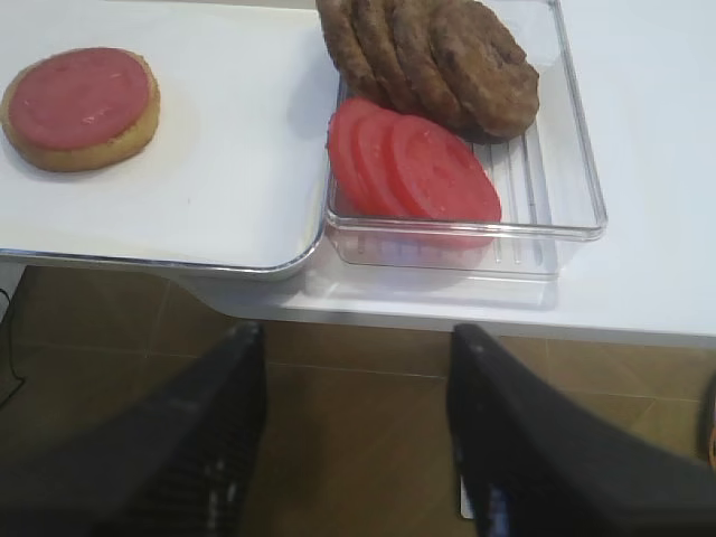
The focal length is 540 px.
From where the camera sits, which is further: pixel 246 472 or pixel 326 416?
pixel 326 416

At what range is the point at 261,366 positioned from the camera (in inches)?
4.45

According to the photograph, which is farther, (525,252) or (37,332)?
(37,332)

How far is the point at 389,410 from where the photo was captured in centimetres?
104.3

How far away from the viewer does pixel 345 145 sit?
0.269 m

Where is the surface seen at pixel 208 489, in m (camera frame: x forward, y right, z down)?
(0.081, -0.022, 0.035)

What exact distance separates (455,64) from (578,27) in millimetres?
172

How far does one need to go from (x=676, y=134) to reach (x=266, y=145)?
0.867 ft

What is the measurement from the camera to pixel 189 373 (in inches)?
3.66

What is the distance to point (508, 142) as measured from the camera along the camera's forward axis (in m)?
0.349

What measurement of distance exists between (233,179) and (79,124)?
0.091 metres

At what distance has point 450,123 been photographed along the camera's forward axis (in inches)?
12.45

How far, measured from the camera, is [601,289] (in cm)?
29.6

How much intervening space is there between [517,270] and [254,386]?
21.9cm

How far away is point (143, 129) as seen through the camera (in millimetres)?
332

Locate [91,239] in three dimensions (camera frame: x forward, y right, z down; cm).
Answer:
(30.3, -14.9, -0.6)

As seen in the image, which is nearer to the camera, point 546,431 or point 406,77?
point 546,431

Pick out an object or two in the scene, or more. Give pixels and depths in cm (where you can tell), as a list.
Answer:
- brown meat patties [448, 57]: 30.1 cm
- clear box [576, 180]
